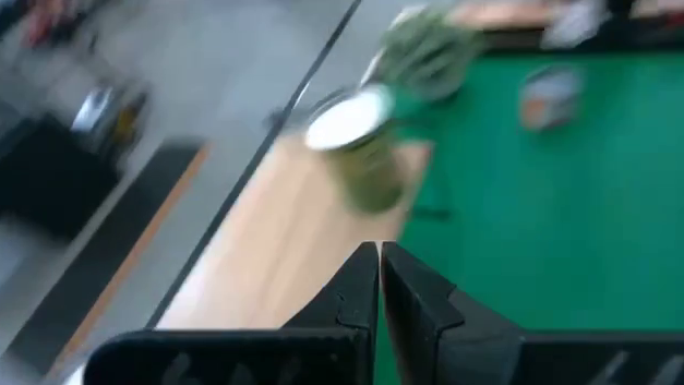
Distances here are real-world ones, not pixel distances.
[INFO] distance between pixel (243,177) and pixel (570,13): 181.6 cm
[INFO] depth to pixel (570,13): 60.8 cm
[INFO] pixel (637,158) vs pixel (318,230) nearer: pixel (318,230)
[INFO] nearer to lens (pixel (371,328) / pixel (87,130)): pixel (371,328)
[INFO] pixel (243,177) depth estimate: 211.8 cm
[INFO] lens-to-pixel (56,176) distance: 219.1 cm
